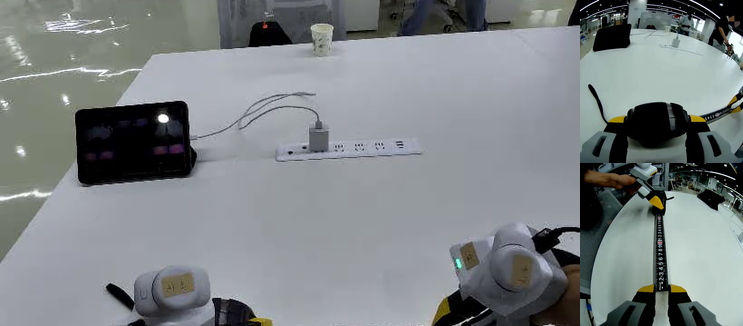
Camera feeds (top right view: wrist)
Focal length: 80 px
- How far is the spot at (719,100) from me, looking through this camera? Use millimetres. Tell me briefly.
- Somewhere near 211 millimeters.
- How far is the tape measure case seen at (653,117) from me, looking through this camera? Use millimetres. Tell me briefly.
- Somewhere near 70 millimeters.
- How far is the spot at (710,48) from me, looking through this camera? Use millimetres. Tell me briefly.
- Somewhere near 813 millimeters.
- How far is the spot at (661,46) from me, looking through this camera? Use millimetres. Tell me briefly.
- Somewhere near 405 millimeters.
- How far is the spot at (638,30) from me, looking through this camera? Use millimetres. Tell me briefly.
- Somewhere near 692 millimeters.
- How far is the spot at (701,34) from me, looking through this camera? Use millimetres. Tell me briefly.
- Somewhere near 4182 millimeters.
